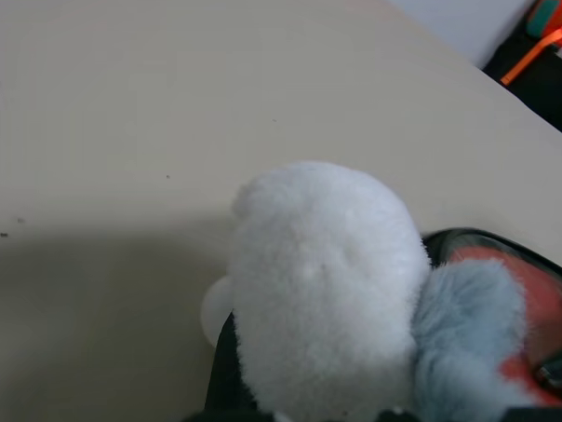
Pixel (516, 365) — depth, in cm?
~13.5 centimeters
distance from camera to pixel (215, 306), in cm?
~13.0 centimeters
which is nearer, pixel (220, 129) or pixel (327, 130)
pixel (220, 129)
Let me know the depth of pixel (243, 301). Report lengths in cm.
~9.7 centimeters
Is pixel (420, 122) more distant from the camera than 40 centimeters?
nope
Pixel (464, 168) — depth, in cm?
~30.3 centimeters
